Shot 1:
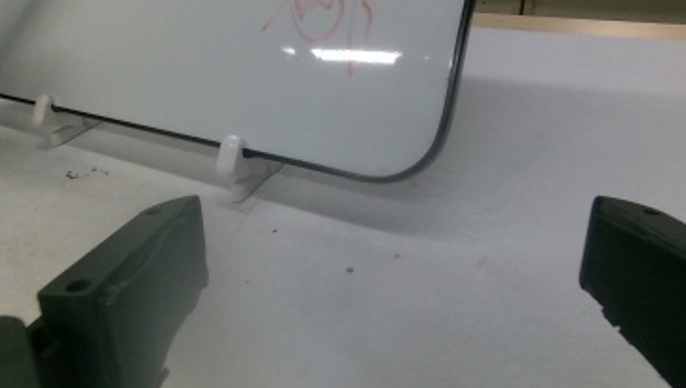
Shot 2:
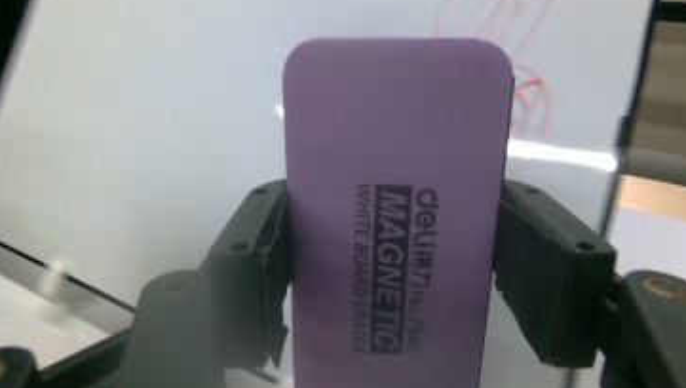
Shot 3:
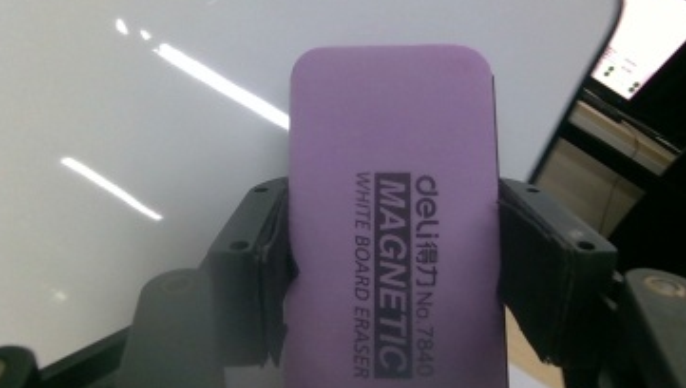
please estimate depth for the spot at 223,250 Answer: roughly 0.069m
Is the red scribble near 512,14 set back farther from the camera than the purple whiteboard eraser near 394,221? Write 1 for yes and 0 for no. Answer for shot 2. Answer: 1
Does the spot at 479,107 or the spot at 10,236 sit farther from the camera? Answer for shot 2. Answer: the spot at 10,236
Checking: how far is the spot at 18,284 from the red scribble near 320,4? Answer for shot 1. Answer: roughly 0.195m
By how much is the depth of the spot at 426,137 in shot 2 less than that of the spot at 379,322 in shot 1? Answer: 0.078m
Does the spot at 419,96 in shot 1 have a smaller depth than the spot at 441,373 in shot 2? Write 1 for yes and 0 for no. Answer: 0
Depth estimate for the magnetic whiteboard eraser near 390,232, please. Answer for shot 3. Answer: roughly 0.089m
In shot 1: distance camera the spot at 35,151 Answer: roughly 0.293m
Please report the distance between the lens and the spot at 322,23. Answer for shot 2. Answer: roughly 0.208m
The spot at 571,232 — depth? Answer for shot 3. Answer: roughly 0.071m
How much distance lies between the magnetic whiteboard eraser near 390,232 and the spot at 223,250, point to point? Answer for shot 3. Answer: roughly 0.036m
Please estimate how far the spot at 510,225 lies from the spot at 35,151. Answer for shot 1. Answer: roughly 0.314m
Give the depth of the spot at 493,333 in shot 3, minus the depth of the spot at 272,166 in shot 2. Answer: -0.117m
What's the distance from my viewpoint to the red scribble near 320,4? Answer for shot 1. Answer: roughly 0.196m
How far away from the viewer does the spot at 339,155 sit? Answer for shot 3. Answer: roughly 0.090m
